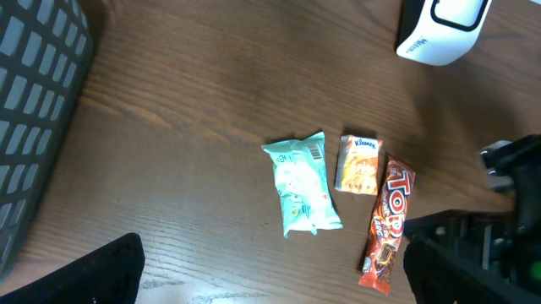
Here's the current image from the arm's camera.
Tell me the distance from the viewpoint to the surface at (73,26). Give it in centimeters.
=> 26.8
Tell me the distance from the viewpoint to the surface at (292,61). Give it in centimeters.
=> 37.5
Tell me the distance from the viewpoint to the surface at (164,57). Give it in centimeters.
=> 34.6
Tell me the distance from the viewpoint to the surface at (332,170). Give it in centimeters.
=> 37.7
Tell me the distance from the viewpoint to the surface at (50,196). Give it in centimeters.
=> 31.5
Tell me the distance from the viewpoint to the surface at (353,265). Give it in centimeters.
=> 37.6
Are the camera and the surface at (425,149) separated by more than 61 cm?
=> no
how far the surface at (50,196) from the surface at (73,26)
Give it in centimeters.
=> 19.2
